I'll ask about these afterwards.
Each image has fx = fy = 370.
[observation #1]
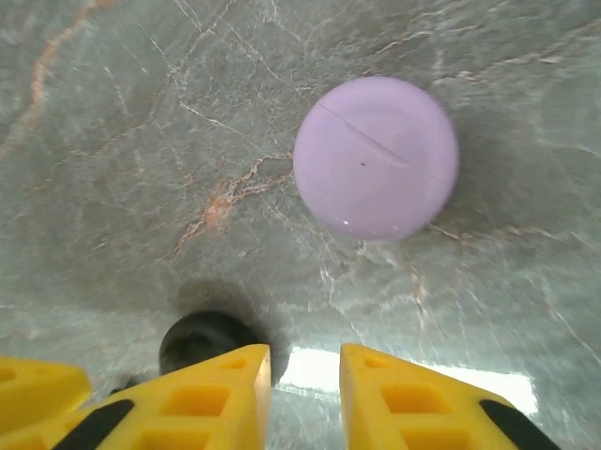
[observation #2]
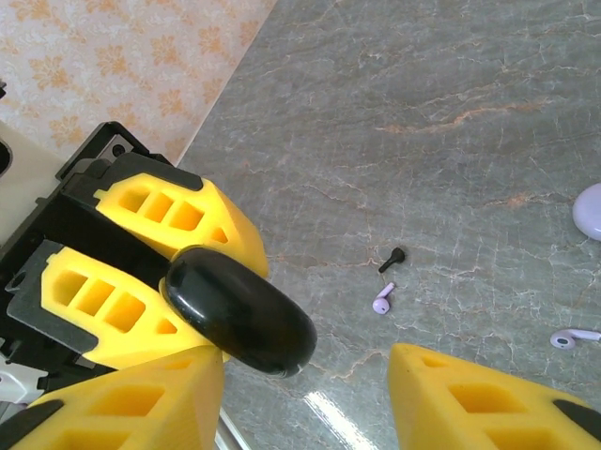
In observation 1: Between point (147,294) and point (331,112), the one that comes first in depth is point (331,112).
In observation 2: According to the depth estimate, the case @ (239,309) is 9.4 centimetres from the camera.
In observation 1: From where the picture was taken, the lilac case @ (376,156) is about 10.3 centimetres away.
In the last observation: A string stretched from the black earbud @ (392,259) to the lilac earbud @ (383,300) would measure 4.3 centimetres.
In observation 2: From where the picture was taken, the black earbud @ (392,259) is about 37.3 centimetres away.
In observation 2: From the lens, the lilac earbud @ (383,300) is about 36.7 centimetres away.
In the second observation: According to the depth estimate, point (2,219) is 13.4 centimetres from the camera.
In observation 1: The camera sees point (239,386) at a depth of 6.8 centimetres.
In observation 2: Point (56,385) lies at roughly 15.9 centimetres from the camera.
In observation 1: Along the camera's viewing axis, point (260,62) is 13.2 centimetres out.
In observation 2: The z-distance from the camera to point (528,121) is 35.4 centimetres.
